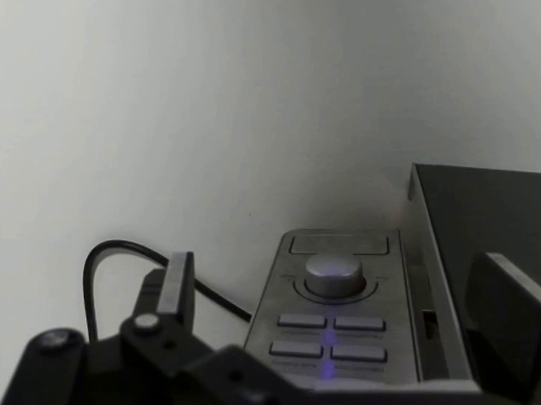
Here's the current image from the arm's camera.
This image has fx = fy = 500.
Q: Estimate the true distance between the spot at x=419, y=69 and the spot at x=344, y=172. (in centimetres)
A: 7.9
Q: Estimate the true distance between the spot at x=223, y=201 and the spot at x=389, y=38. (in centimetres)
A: 15.6
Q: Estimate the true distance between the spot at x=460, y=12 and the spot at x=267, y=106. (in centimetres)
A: 12.5
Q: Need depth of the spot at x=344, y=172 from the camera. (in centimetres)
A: 34.5
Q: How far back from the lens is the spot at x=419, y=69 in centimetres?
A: 31.4
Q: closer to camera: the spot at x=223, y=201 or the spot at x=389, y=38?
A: spot at x=389, y=38
